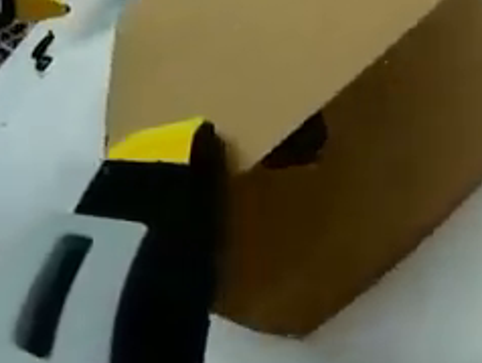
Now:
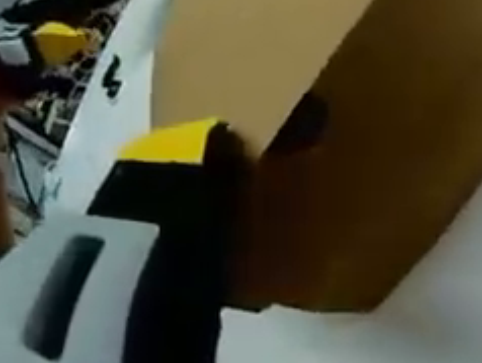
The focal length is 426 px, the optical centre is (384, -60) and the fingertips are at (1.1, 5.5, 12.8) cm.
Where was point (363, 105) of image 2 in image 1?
[360, 133]
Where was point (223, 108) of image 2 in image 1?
[207, 111]
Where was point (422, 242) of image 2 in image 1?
[372, 273]
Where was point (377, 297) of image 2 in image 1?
[314, 323]
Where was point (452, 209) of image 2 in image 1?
[406, 248]
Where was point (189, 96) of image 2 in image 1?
[162, 95]
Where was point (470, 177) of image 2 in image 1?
[426, 221]
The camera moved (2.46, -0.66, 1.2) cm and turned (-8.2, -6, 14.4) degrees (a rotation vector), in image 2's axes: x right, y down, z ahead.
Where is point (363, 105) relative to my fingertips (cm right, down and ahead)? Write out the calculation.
Match in image 1: (360, 133)
Lens distortion: large, but it has little effect on this depth
Corrected for the turn = (360, 133) rotated by (8.2, 6, -14.4) degrees = (443, 59)
Shift in x = 443 - 363 = 80 px
Pixels from centre = 443 - 384 = 59 px
Depth = (focal length × move right - pixels from centre × move ahead) / shift = (426 × 2.46 - 59 × 1.2) / 80 = (1047.96 - 70.8) / 80 = 977.16 / 80 = 12.2 cm
Right of the camera ≈ -0.7 cm
Down from the camera ≈ 5.0 cm
From the fingertips = (right, down, depth) - fingertips = (-0.7, 5.0, 12.2) - (1.1, 5.5, 12.8) = (-1.8, -0.5, -0.6) cm
Between the fingers? yes
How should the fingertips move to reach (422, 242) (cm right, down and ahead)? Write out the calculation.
Match in image 1: (372, 273)
Lens distortion: too large to triangulate
Estimated depth ≈ 14.0 cm
Right of the camera ≈ 1.5 cm
Down from the camera ≈ 12.2 cm
From the fingertips = (right, down, depth) - fingertips = (1.5, 12.2, 14.0) - (1.1, 5.5, 12.8) = (0.4, 6.7, 1.2) cm
Between the fingers? no
